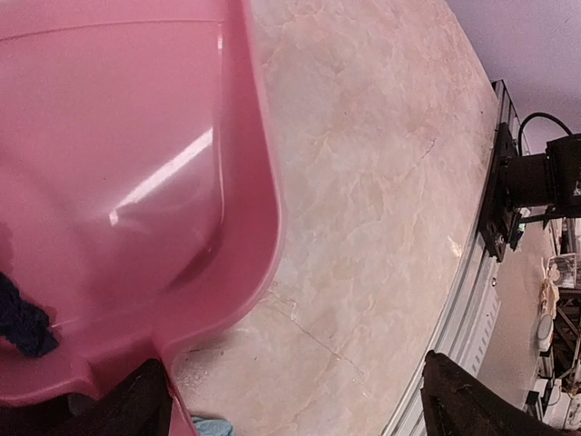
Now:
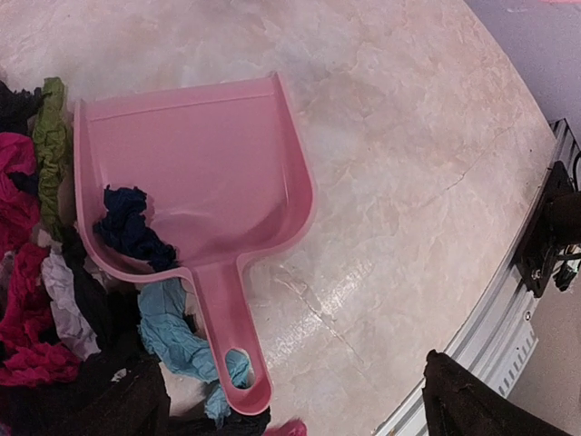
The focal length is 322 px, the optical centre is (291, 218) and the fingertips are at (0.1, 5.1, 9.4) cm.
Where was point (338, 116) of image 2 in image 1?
[307, 72]
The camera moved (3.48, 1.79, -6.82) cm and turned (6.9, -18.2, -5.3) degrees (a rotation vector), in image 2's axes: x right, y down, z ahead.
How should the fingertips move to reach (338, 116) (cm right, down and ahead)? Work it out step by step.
Same point in image 1: (307, 72)
Lens distortion: small
With the camera's turn undone = (307, 72) rotated by (-6.9, 18.2, 5.3) degrees = (424, 115)
Disparity in x = 424 - 338 = 86 px
Pixels from centre = 424 - 291 = 133 px
Depth = (focal length * move right - pixels from centre * move ahead) / disparity = (322 * 3.48 - 133 * (-6.82)) / 86 = (1120.56 - (-907.06)) / 86 = 2027.62 / 86 = 23.6 cm
Right of the camera ≈ 3.6 cm
Down from the camera ≈ -7.8 cm
Offset = (right, down, depth) - fingertips = (3.6, -7.8, 23.6) - (0.1, 5.1, 9.4) = (3.5, -12.9, 14.2) cm
Would the fingertips close on that exact spot? no
